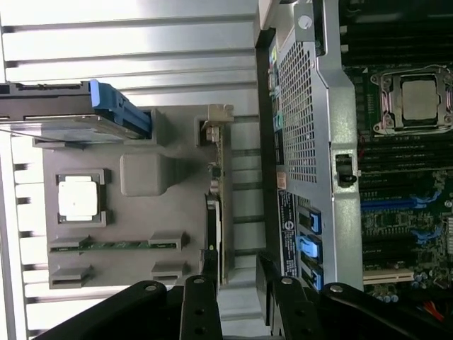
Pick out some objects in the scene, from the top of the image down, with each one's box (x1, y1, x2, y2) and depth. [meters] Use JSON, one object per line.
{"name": "silver computer case", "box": [271, 0, 362, 289], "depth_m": 0.180}
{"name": "green motherboard", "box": [345, 65, 453, 296], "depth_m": 0.315}

